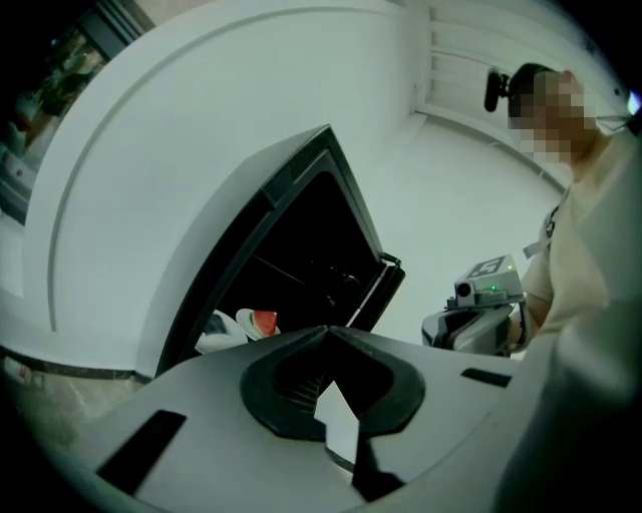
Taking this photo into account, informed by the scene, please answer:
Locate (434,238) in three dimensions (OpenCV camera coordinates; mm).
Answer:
(623, -86, 744)

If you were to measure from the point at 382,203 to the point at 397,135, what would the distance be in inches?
28.57

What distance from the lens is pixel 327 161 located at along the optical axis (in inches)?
6.07

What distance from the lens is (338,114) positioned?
51.5cm

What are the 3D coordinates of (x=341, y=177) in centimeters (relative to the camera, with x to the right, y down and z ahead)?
(2.1, -9.5, 17.6)

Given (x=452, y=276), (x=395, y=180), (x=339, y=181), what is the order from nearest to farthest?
1. (x=339, y=181)
2. (x=452, y=276)
3. (x=395, y=180)

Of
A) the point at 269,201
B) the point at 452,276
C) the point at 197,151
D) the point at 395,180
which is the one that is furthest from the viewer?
the point at 395,180

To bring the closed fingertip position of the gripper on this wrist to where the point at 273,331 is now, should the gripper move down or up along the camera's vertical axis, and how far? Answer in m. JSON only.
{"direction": "down", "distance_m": 0.161}

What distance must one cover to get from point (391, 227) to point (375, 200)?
0.663ft

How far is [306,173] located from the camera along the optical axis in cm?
14.5

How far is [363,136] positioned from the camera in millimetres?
714

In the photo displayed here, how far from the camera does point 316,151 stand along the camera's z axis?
14.3 centimetres

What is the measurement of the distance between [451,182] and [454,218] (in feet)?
0.990

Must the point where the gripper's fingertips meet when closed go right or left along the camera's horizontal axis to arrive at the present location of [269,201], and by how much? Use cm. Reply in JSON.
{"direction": "left", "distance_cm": 5.9}

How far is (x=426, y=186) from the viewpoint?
84.2 centimetres

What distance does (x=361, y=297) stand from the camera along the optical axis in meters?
0.386

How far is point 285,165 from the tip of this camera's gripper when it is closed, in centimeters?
14.6

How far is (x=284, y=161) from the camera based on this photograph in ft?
0.425

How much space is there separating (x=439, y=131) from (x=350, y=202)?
64.80 inches

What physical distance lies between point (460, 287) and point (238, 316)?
47.3cm

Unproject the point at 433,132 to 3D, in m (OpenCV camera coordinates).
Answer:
(0.985, -1.096, 0.964)

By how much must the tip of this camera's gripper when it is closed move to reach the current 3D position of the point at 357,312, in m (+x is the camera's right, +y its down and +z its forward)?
(0.080, 0.101, 0.274)

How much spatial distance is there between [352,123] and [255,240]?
2.646ft

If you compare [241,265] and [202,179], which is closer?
[241,265]

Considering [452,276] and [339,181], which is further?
[452,276]

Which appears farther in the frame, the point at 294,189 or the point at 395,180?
the point at 395,180

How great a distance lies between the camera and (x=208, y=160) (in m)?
0.298
